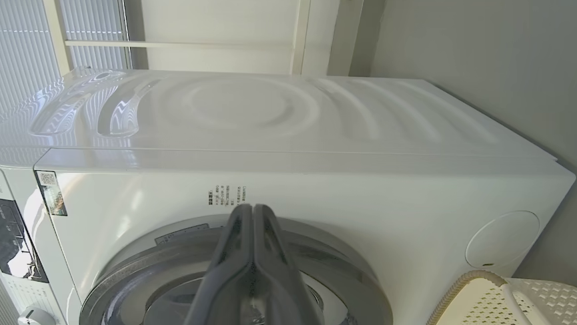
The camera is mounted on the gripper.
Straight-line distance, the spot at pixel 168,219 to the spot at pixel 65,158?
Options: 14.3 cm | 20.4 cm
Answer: 14.3 cm
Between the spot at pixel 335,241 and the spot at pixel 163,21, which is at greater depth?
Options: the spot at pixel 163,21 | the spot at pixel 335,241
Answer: the spot at pixel 163,21
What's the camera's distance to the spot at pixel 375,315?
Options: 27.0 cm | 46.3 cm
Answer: 46.3 cm
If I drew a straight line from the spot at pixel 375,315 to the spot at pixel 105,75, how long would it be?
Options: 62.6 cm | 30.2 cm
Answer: 62.6 cm
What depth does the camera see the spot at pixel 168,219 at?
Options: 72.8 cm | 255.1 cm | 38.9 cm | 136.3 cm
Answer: 38.9 cm
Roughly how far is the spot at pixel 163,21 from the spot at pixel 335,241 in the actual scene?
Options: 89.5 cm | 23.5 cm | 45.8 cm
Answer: 89.5 cm
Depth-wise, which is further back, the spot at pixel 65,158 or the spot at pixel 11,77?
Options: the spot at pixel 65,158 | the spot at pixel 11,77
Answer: the spot at pixel 11,77
